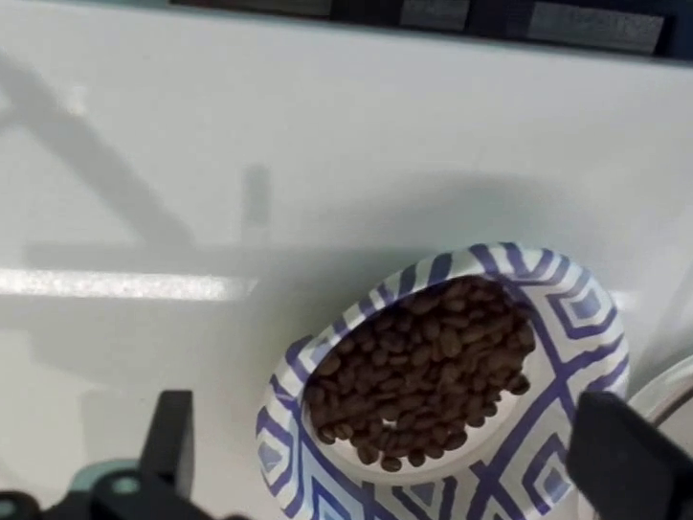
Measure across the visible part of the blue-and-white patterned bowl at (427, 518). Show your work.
Physical size ≈ 14.9 cm
Edge pixels: (290, 518), (610, 296)
Size in the image = √((610 - 290)² + (518 - 296)²) = 389 px
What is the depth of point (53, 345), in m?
0.265
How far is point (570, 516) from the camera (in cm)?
36.2
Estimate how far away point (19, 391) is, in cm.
27.2
